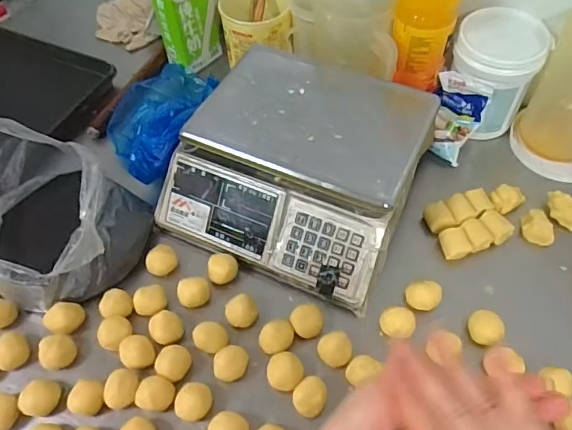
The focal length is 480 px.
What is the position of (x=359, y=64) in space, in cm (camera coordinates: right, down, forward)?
(11.4, -23.2, 73.6)

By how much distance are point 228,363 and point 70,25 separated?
0.985m

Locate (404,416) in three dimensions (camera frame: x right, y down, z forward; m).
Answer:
(0.069, 0.117, 0.276)

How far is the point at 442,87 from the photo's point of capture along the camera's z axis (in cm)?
76.3

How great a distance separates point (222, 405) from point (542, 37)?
674 millimetres

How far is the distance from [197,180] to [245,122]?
10.8 centimetres

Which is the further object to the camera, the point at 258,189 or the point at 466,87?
the point at 466,87

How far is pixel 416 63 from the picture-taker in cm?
73.8

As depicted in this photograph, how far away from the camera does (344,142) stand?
2.153 feet

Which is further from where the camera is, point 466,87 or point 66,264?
point 466,87

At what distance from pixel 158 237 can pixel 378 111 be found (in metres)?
0.378

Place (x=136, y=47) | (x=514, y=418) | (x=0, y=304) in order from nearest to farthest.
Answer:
(x=514, y=418) < (x=0, y=304) < (x=136, y=47)

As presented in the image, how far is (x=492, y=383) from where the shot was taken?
287 mm

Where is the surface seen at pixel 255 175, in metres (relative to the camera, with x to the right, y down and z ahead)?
(-0.042, -0.054, 0.660)

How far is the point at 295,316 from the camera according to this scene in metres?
0.623

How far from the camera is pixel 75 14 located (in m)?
1.183

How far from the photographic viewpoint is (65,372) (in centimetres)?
60.7

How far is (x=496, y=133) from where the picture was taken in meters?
0.820

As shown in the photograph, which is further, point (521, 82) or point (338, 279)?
point (521, 82)

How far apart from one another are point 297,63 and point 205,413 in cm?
52.4

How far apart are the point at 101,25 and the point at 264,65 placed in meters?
0.493

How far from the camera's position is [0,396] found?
57.7cm

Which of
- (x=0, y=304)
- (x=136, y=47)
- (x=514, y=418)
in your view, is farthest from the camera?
(x=136, y=47)
